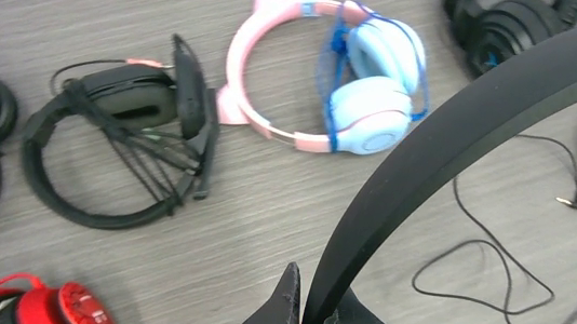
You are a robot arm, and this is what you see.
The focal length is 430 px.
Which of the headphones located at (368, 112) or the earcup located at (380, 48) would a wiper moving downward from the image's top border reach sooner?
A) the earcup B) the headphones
A) the earcup
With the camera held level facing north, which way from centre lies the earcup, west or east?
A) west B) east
B) east
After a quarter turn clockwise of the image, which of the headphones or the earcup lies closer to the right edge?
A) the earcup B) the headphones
A) the earcup
